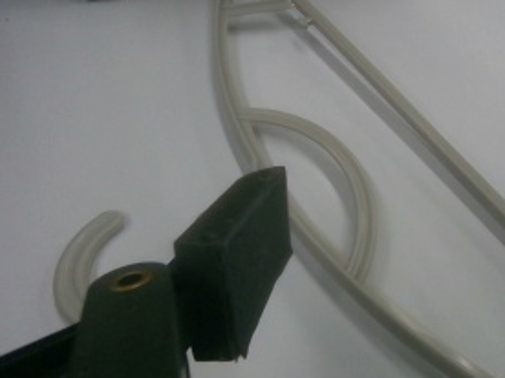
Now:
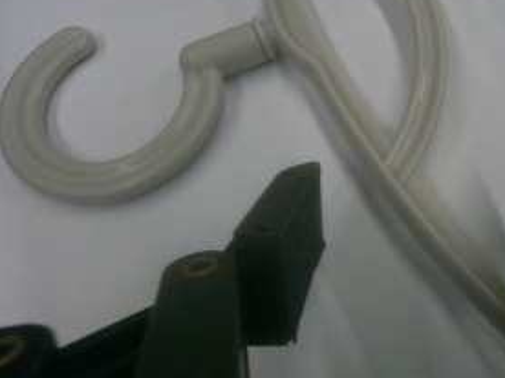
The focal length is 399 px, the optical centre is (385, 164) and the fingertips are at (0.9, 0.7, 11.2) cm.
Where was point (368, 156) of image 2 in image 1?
[334, 270]
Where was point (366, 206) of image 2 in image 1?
[338, 309]
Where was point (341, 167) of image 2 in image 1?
[316, 284]
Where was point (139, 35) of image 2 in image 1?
[158, 211]
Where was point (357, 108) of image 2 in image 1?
[322, 240]
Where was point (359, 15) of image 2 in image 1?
[312, 180]
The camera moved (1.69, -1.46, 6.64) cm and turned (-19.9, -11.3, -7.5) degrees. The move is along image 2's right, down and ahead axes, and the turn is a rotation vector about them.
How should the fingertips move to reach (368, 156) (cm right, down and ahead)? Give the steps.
Match in image 1: (334, 270)
Lens distortion: small
Corrected for the turn = (334, 270) rotated by (19.9, 11.3, 7.5) degrees = (410, 126)
Parallax in x = 410 − 368 = 42 px
Pixels from centre = 410 − 385 = 25 px
Depth = (focal length × move right − pixels from centre × move ahead) / parallax = (399 × 1.69 − 25 × 6.64) / 42 = (674.31 − 166) / 42 = 508.31 / 42 = 12.1 cm
Right of the camera = (x − centre x) × depth / focal length = (368 − 385) × 12.1 / 399 = -0.5 cm
Down from the camera = (y − centre y) × depth / focal length = (156 − 164) × 12.1 / 399 = -0.2 cm
Offset = (right, down, depth) − fingertips = (-0.5, -0.2, 12.1) − (0.9, 0.7, 11.2) = (-1.4, -0.9, 0.9) cm
Would closing now pinch that exact spot? maybe
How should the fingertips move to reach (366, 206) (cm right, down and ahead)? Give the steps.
Match in image 1: (338, 309)
Lens distortion: small
Corrected for the turn = (338, 309) rotated by (19.9, 11.3, 7.5) degrees = (409, 162)
Parallax in y = 162 − 206 = -44 px
Pixels from centre = 162 − 164 = -2 px
Depth = (focal length × move down − pixels from centre × move ahead) / parallax = (399 × (-1.46) − (-2) × 6.64) / (-44) = (-582.54 − (-13.28)) / (-44) = -569.26 / (-44) = 12.9 cm
Right of the camera = (x − centre x) × depth / focal length = (366 − 385) × 12.9 / 399 = -0.6 cm
Down from the camera = (y − centre y) × depth / focal length = (206 − 164) × 12.9 / 399 = 1.4 cm
Offset = (right, down, depth) − fingertips = (-0.6, 1.4, 12.9) − (0.9, 0.7, 11.2) = (-1.5, 0.7, 1.7) cm
Would closing now pinch that exact spot? maybe
